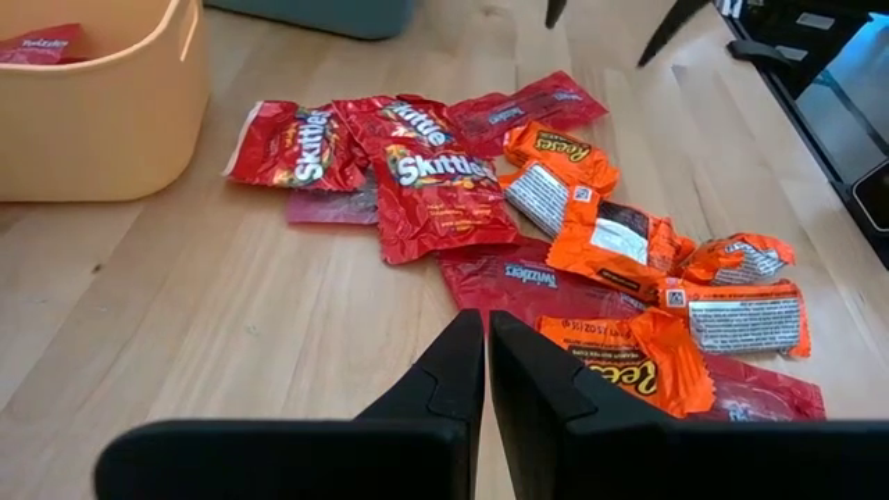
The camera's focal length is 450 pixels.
Input: To get to the orange bin @ (100,115), what vertical direction in the photo does the dark teal bin @ (371,20) need to move in?
Output: Down.
Input: Compared with the dark teal bin @ (371,20), is the red candy packet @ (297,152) down or up in the picture?
Output: Down.
Input: Which way should the gripper move sideways to get away from the red candy packet, left or right?
Output: Right.
Input: The orange bin @ (100,115) stays put; to reach it, must the dark teal bin @ (371,20) move farther from the camera or closer to it?
Output: Closer.
Input: With the gripper held fixed, is a leftward move what the dark teal bin @ (371,20) needs to line up with it? True or false?
Output: False.
Input: in this photo, which way does the dark teal bin @ (371,20) have to slide to end up at the orange bin @ (100,115): right or left?
Output: Left.
